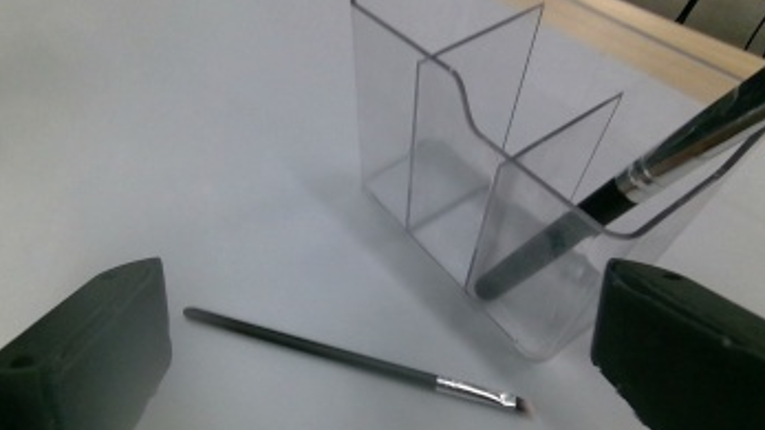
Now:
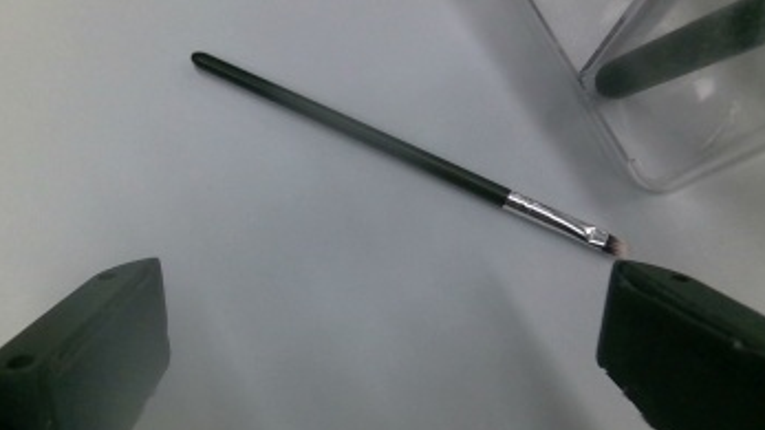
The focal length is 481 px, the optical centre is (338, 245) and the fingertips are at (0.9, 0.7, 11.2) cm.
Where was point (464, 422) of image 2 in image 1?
out of view
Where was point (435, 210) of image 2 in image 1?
[385, 401]
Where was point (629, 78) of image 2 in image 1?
[495, 285]
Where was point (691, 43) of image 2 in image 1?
[528, 256]
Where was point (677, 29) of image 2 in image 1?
[517, 249]
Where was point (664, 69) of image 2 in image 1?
[516, 276]
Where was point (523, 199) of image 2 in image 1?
[449, 380]
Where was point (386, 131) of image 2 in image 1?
[337, 346]
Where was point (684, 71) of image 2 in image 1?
[529, 275]
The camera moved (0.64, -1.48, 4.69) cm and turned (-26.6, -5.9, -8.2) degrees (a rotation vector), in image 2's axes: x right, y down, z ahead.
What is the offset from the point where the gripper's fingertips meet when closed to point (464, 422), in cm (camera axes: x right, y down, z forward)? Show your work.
Match in image 1: out of view, so can't triangulate
Depth by eye: about 13.8 cm
Right of the camera = (x - centre x) * depth / focal length = (464 - 338) * 13.8 / 481 = 3.6 cm
Down from the camera = (y - centre y) * depth / focal length = (422 - 245) * 13.8 / 481 = 5.1 cm
From the fingertips = (right, down, depth) - fingertips = (3.6, 5.1, 13.8) - (0.9, 0.7, 11.2) = (2.7, 4.4, 2.6) cm
If I closed now, would that point be between the fingertips? no
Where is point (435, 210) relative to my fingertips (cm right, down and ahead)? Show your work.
Match in image 1: (385, 401)
Lens distortion: small
With the camera's turn undone = (385, 401) rotated by (26.6, 5.9, 8.2) degrees = (427, 182)
Parallax in y = 182 - 210 = -28 px
Pixels from centre = 182 - 245 = -63 px
Depth = (focal length * move down - pixels from centre * move ahead) / parallax = (481 * (-1.48) - (-63) * 4.69) / (-28) = (-711.88 - (-295.47)) / (-28) = -416.41 / (-28) = 14.9 cm
Right of the camera = (x - centre x) * depth / focal length = (435 - 338) * 14.9 / 481 = 3.0 cm
Down from the camera = (y - centre y) * depth / focal length = (210 - 245) * 14.9 / 481 = -1.1 cm
From the fingertips = (right, down, depth) - fingertips = (3.0, -1.1, 14.9) - (0.9, 0.7, 11.2) = (2.1, -1.8, 3.7) cm
If I closed now, would that point be between the fingertips? no
